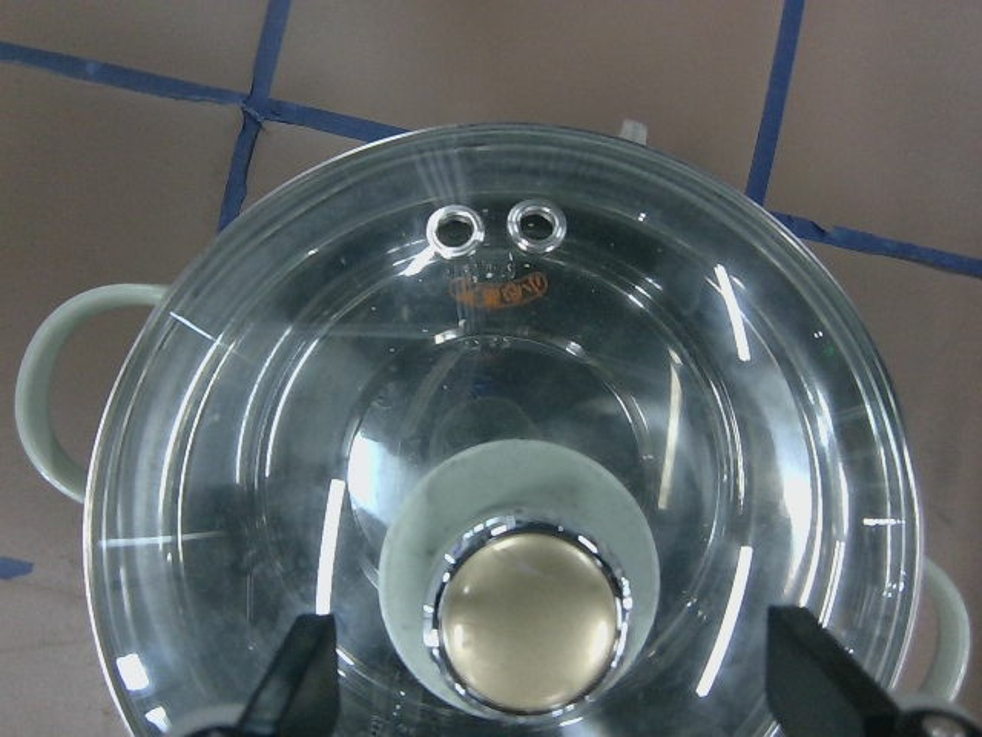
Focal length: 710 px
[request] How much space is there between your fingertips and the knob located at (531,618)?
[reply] 18 mm
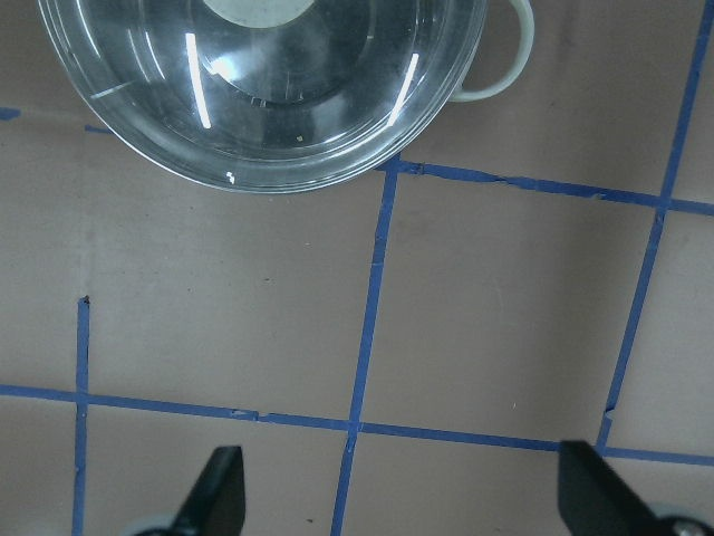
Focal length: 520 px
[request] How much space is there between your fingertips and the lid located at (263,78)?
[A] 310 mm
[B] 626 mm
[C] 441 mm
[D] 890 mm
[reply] A
